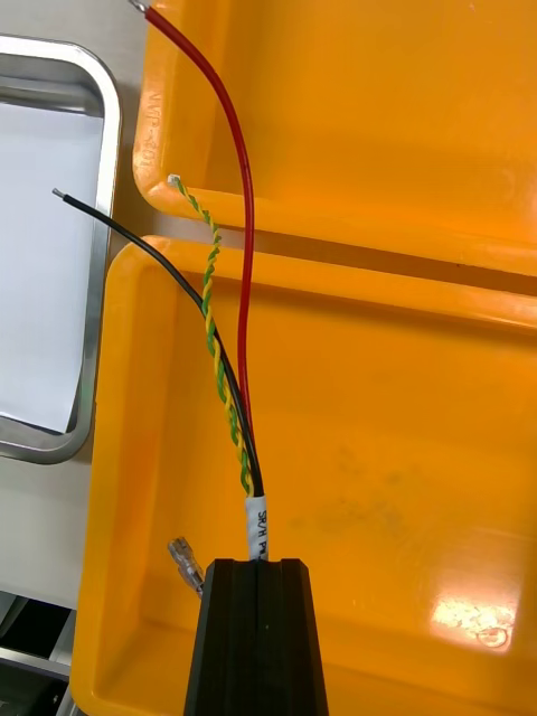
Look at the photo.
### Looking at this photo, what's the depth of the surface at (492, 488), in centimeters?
Approximately 28.9 centimeters.

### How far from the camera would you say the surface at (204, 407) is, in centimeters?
Approximately 30.4 centimeters.

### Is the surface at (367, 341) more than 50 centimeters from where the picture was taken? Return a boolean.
False

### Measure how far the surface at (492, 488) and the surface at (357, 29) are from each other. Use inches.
Approximately 11.6 inches.

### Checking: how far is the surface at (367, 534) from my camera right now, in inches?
Approximately 12.0 inches.

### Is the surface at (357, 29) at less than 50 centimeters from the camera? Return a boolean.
True

